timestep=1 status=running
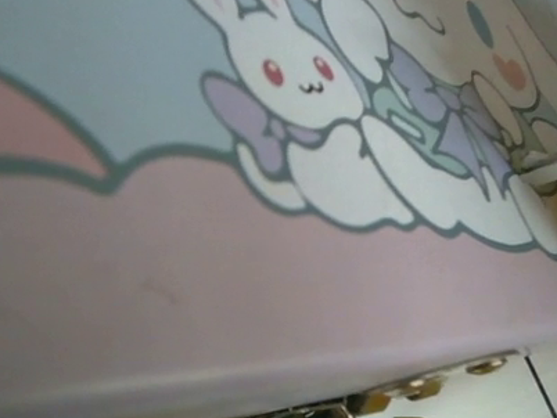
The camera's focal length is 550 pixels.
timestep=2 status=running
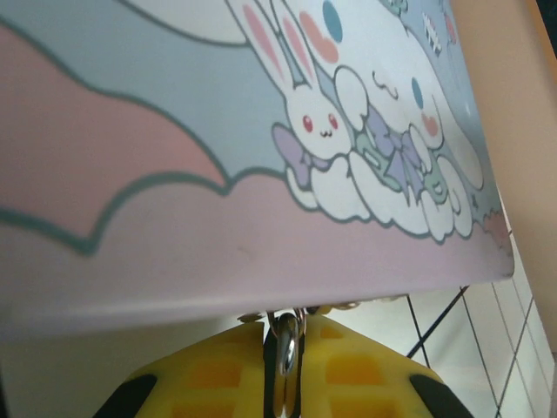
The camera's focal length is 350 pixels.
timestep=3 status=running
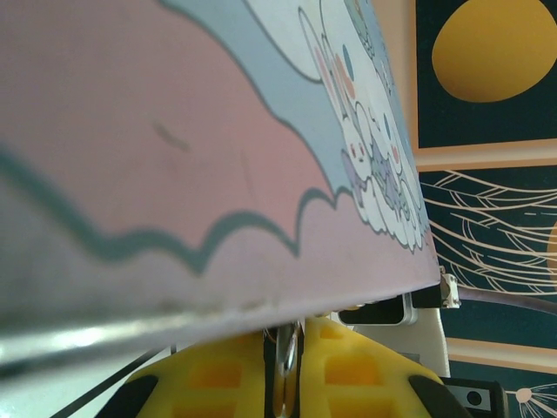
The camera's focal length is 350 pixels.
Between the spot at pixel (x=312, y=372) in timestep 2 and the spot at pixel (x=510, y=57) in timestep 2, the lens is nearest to the spot at pixel (x=312, y=372) in timestep 2.
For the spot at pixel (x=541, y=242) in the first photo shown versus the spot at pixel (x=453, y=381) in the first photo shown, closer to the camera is the spot at pixel (x=541, y=242) in the first photo shown.
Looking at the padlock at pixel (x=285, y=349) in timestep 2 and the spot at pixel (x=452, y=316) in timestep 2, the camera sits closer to the padlock at pixel (x=285, y=349) in timestep 2.
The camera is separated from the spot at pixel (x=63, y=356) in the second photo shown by 8.4 cm.
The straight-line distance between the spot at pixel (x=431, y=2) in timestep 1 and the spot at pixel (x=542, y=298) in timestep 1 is 3.8 cm.
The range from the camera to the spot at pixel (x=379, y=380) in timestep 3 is 6.4 cm.
